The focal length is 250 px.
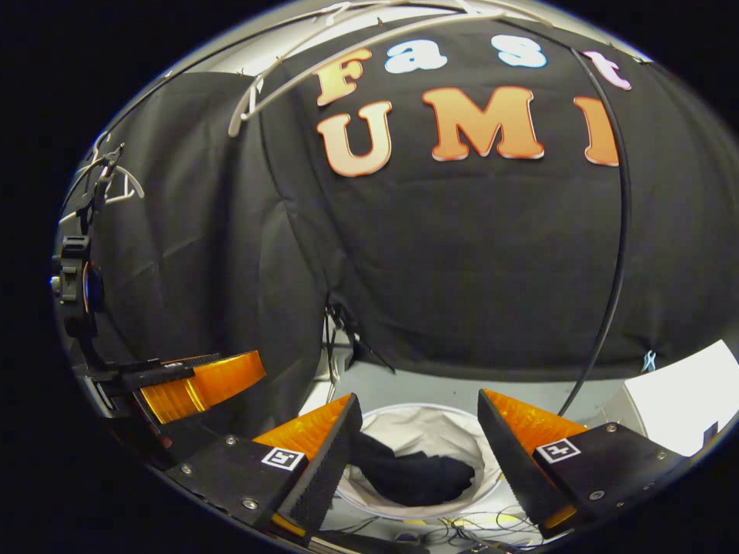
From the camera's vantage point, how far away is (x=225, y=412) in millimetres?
774

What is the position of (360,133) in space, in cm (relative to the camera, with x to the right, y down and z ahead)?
(-5.9, -62.8, 81.1)

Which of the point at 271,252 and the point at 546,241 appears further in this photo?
the point at 271,252

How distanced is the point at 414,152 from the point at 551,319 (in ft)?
2.867

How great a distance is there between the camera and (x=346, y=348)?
118.9 cm

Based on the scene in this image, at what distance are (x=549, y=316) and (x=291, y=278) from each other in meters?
1.094

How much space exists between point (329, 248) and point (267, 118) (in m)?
0.804

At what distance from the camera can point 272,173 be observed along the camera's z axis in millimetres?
997

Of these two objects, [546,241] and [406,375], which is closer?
[546,241]

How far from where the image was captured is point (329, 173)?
3.133 feet

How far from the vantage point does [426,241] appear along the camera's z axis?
872 millimetres

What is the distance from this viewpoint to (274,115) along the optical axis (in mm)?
856

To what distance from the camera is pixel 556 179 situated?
0.567 metres

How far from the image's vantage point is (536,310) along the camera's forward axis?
2.496 feet

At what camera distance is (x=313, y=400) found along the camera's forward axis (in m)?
1.032

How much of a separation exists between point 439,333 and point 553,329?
1.587 feet

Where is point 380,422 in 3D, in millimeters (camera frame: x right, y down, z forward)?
(14, 466, 592)

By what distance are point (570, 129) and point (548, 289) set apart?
0.662m

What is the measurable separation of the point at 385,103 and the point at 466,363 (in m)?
1.279

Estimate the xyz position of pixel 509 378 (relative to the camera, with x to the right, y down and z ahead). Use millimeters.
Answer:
(602, 515, 881)
